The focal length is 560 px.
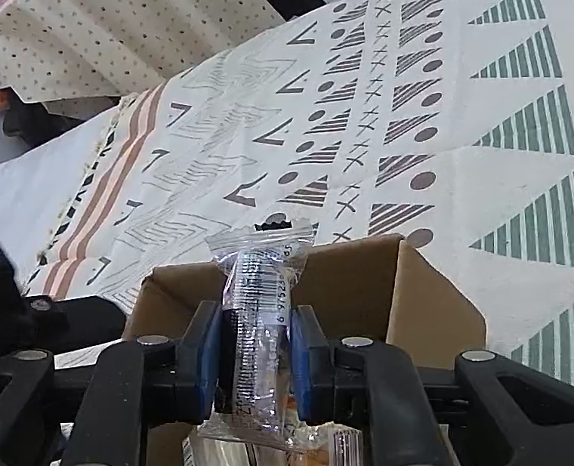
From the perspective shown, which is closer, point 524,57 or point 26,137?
point 524,57

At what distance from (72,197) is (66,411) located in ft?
2.21

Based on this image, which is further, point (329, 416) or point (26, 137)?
point (26, 137)

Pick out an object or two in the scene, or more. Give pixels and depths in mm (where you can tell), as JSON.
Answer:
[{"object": "box", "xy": [363, 280], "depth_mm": 228}, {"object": "clear-wrapped snack", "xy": [261, 280]}, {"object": "dotted cloth", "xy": [106, 8], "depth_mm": 813}]

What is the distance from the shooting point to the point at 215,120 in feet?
2.03

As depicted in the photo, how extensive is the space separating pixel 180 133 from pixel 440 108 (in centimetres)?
35.6

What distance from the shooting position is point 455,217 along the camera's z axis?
1.055 feet

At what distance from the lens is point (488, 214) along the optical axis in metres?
0.31

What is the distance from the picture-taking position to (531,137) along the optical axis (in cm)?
32.2

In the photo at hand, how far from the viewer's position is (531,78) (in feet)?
1.17

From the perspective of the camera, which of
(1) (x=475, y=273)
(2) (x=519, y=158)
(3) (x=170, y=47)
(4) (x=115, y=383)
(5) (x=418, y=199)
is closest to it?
(4) (x=115, y=383)

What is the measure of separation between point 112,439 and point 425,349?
13.7 centimetres

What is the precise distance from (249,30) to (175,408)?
92.6cm

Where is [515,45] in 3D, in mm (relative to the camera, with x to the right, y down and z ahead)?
(176, -138, 387)

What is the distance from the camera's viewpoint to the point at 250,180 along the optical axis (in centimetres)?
48.3

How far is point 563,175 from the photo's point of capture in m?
0.29

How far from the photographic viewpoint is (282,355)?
129 mm

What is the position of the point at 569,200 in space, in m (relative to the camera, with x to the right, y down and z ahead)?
(0.153, -0.015, 0.278)
